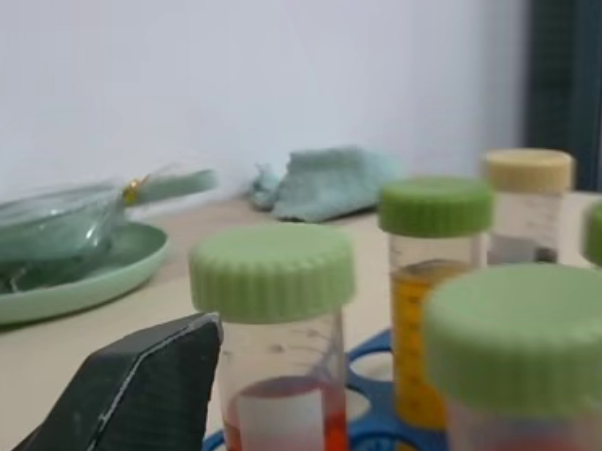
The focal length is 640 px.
Estimate the distance between the camera and the surface at x=451, y=307. About 10.1 cm
Is the gap between the camera and the surface at x=396, y=425 smaller than 40 cm? Yes
what is the distance from camera to the surface at x=318, y=197 minus the distance to the surface at x=65, y=450 About 59.1 cm
What's the distance from my viewpoint to the surface at x=239, y=245? About 13.8 cm
Figure out whether the surface at x=518, y=260 or the surface at x=315, y=274 is nearer the camera. The surface at x=315, y=274
